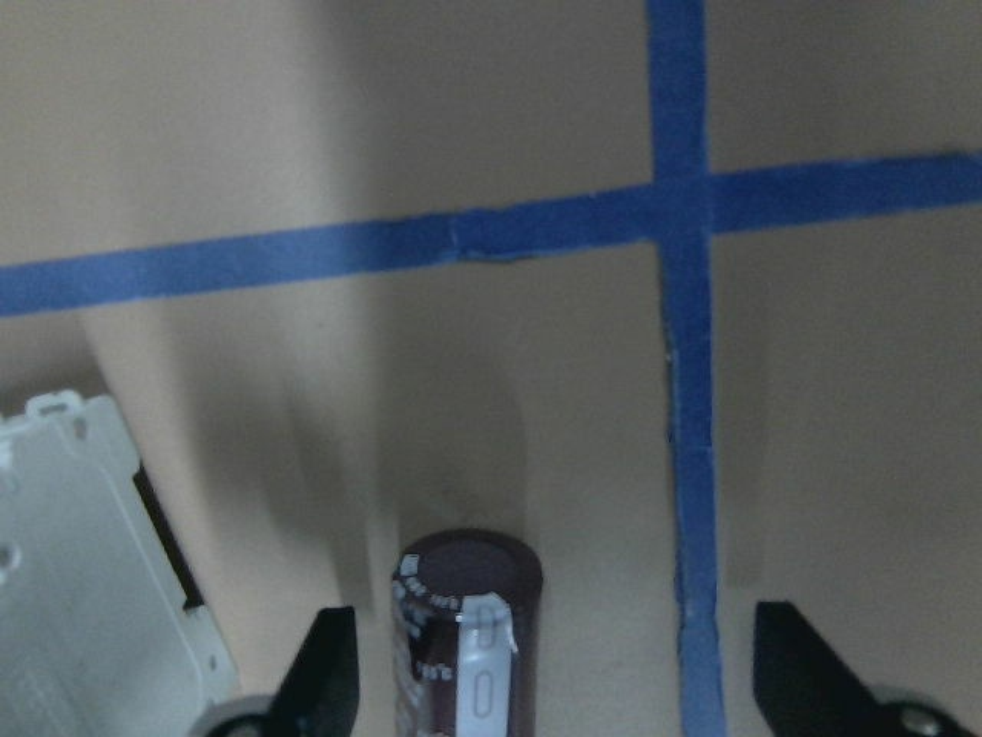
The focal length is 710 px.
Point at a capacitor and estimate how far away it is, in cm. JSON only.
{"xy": [465, 584], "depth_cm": 13.6}
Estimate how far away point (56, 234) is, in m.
0.135
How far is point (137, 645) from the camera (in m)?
0.136
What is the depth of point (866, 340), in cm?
14.0
